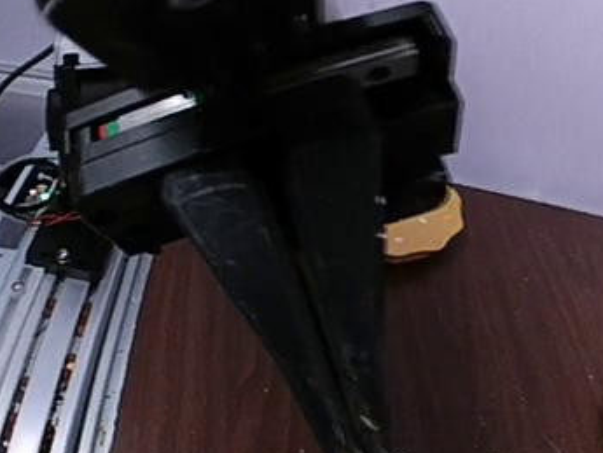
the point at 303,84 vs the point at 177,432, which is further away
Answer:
The point at 177,432
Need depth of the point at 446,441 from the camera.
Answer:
16.6 inches
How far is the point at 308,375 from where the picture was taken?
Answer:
4.7 inches
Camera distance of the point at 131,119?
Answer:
5.3 inches
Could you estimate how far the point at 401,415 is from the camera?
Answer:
17.1 inches
